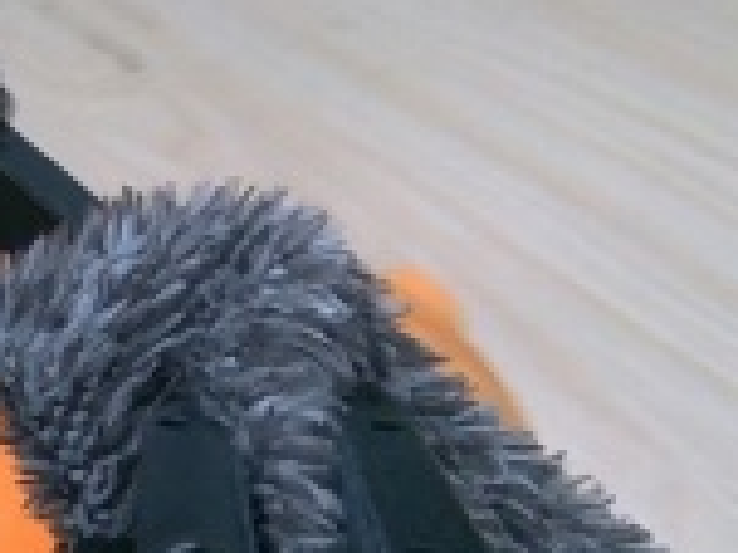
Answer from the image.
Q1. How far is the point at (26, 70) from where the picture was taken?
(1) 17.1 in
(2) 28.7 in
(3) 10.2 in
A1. 1

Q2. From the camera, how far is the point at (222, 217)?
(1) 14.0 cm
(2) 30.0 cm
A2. 1

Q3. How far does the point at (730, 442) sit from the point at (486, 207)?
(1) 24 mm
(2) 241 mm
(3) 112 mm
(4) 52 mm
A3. 3

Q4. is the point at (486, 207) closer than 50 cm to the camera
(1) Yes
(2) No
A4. 1

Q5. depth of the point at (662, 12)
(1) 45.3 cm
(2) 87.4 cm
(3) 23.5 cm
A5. 1

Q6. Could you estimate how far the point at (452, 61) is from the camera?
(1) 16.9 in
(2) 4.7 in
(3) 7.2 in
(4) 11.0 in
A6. 1

